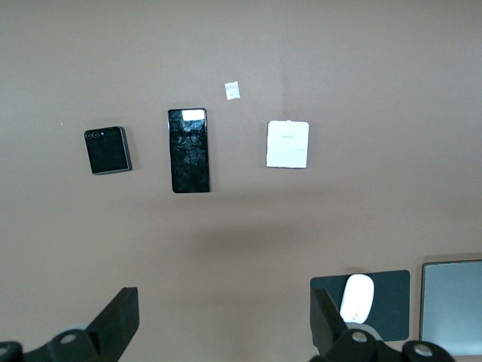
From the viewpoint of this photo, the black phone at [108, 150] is 0.542 m away.
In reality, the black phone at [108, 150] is 0.075 m wide.
